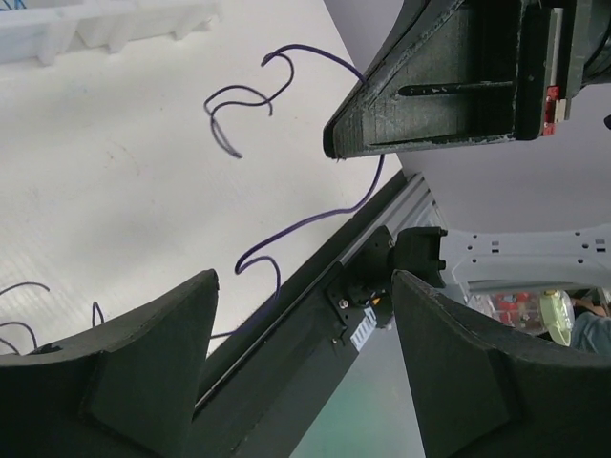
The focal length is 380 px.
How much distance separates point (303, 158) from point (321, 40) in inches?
9.55

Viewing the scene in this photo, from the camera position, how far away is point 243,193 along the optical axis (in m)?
0.48

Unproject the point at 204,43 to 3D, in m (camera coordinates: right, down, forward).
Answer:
(-0.133, -0.247, 0.479)

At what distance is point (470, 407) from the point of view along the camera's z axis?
0.259ft

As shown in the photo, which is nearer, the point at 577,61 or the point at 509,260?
the point at 577,61

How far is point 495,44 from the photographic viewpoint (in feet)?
0.51

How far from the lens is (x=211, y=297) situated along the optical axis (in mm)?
141

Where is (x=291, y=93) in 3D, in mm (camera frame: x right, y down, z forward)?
(-25, -217, 575)

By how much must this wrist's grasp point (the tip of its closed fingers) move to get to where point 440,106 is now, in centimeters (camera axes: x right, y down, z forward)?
(5.8, -7.2, 1.0)

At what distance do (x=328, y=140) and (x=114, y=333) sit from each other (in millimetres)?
105

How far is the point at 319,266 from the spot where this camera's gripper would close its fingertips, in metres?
0.41

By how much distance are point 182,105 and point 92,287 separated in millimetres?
231

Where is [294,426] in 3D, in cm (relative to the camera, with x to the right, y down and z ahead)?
(-1.7, 23.9, 46.5)

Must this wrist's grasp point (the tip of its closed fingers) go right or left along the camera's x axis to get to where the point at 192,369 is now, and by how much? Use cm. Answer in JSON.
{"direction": "left", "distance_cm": 3.5}

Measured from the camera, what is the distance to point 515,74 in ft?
0.50

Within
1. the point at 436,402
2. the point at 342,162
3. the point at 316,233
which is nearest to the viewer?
the point at 436,402

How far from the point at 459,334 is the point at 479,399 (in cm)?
1.4

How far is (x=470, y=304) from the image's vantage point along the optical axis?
839mm

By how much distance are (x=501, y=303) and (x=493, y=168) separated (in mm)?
321

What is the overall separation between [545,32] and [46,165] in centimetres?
38.2

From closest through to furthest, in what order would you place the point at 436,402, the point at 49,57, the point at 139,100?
1. the point at 436,402
2. the point at 49,57
3. the point at 139,100

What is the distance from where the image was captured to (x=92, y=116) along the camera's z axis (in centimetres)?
37.0

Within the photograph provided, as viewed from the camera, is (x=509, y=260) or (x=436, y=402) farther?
(x=509, y=260)

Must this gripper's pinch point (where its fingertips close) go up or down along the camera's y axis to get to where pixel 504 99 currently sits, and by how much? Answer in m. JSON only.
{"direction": "up", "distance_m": 0.075}

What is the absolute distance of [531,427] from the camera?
0.06 metres

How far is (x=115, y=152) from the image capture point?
38.1 cm

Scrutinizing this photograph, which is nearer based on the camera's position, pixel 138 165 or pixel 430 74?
pixel 430 74
